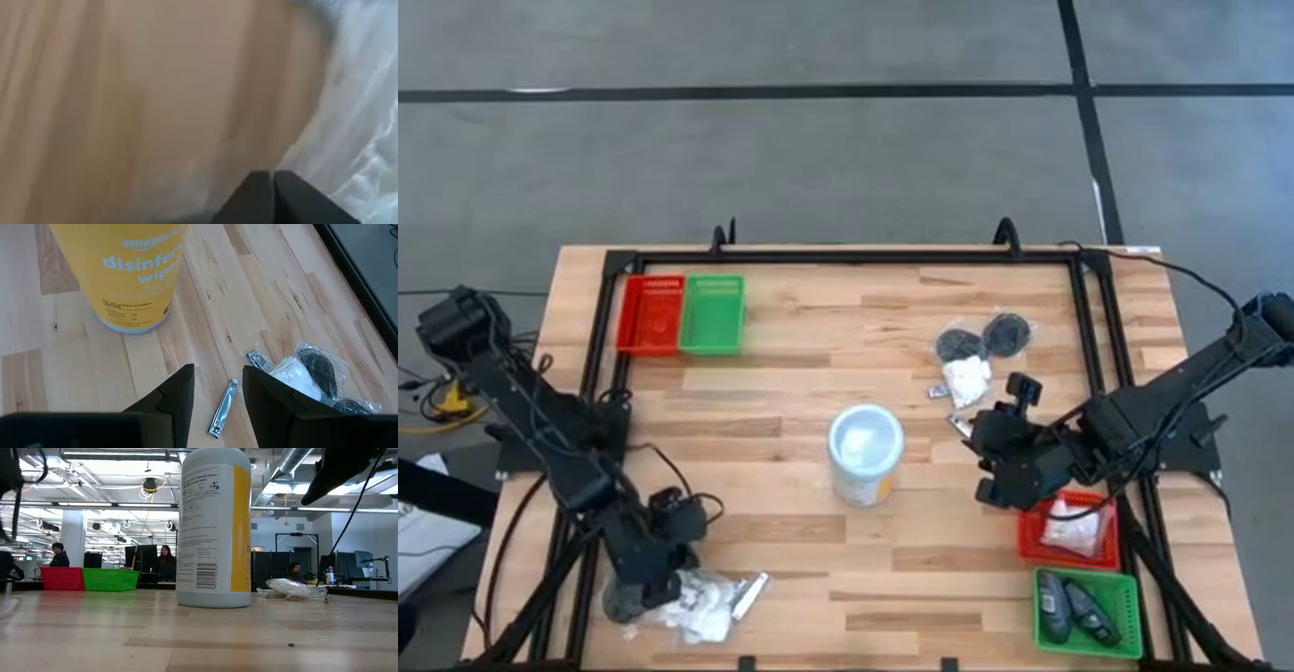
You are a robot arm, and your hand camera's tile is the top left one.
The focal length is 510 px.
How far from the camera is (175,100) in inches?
5.71

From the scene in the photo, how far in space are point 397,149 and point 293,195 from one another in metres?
0.084

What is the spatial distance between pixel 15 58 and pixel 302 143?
0.087m

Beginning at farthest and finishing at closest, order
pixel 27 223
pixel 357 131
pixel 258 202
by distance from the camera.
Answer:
pixel 357 131 > pixel 27 223 > pixel 258 202

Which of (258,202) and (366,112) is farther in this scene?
(366,112)

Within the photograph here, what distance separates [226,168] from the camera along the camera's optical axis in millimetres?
150

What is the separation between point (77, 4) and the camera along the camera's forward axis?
0.136 m

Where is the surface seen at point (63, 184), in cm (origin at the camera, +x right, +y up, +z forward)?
(-3.5, -1.9, 13.4)

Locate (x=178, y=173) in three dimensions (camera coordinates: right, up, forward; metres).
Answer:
(-0.006, -0.017, 0.145)

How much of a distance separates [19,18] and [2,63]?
0.012 meters

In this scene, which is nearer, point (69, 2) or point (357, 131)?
point (69, 2)

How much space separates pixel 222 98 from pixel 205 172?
2.2 cm

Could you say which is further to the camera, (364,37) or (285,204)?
(364,37)

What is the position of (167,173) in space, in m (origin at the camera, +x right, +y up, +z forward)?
(-0.009, -0.017, 0.144)

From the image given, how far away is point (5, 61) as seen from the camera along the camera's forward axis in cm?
12.9

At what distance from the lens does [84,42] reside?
0.136 metres

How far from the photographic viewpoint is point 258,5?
155 millimetres

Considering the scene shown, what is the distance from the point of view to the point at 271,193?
3.59 inches

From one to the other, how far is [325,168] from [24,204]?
0.285 feet

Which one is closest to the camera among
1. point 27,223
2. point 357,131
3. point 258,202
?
point 258,202

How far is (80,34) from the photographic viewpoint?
13.6 cm

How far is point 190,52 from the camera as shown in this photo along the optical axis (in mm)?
147

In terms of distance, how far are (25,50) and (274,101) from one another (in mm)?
73
